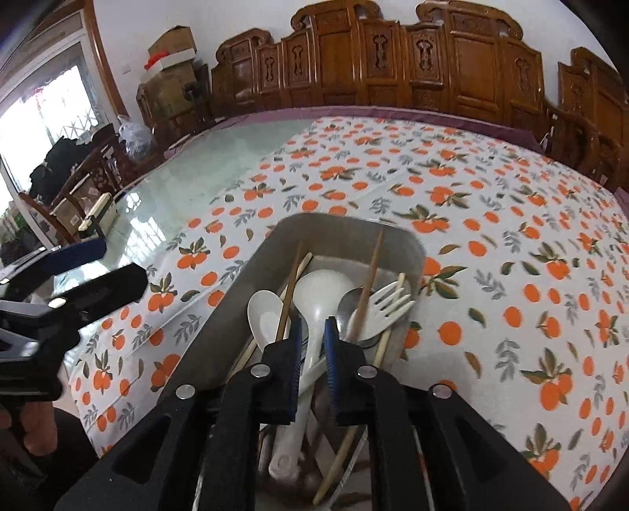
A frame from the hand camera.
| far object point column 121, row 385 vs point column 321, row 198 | Point column 321, row 198 |
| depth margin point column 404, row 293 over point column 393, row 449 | 0.113 meters |
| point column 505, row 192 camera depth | 0.259 meters |
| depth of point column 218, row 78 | 1.333 meters |
